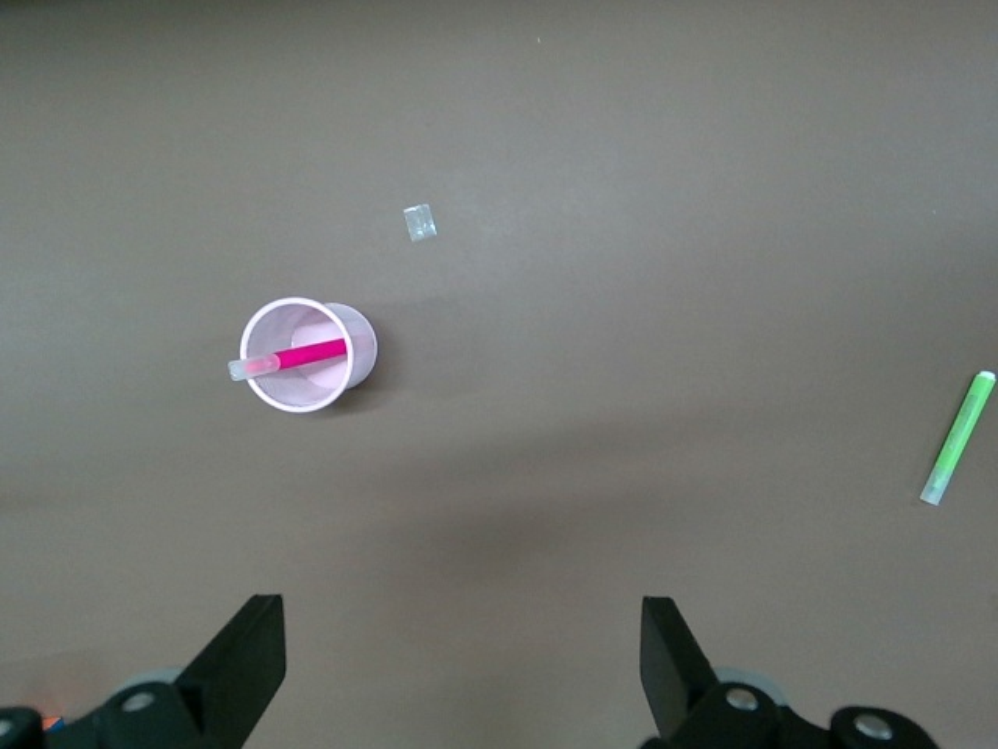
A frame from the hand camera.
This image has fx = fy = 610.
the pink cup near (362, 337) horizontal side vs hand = left
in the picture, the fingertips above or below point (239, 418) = below
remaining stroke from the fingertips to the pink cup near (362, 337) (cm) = 35.9
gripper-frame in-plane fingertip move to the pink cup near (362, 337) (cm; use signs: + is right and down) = [-11.1, -6.8]
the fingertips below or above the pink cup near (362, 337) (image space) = below
